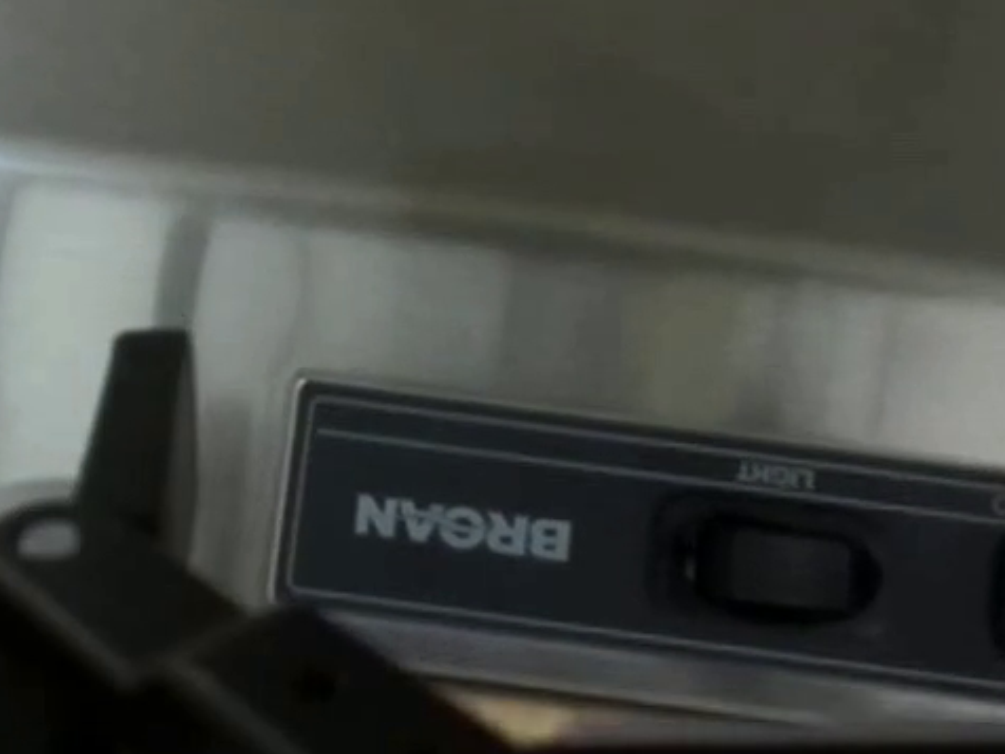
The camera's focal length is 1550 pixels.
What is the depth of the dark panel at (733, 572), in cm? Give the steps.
Physical size ≈ 3.0 cm
Edges: (722, 662), (751, 442)
Size in pixels = √((751 − 722)² + (662 − 442)²) = 222 px
Depth = focal length × physical size ÷ size in pixels = 1550 × 3.0 ÷ 222 = 20.9 cm
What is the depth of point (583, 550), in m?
0.21
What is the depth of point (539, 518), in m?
0.21
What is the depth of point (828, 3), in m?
0.17
